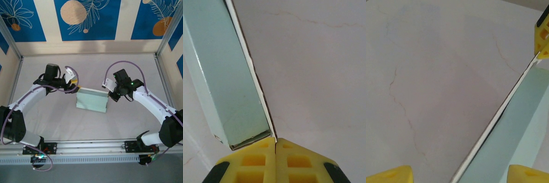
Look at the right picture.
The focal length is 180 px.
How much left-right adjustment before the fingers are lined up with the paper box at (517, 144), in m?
0.052 m to the right.

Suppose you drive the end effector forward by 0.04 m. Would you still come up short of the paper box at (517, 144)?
Yes.

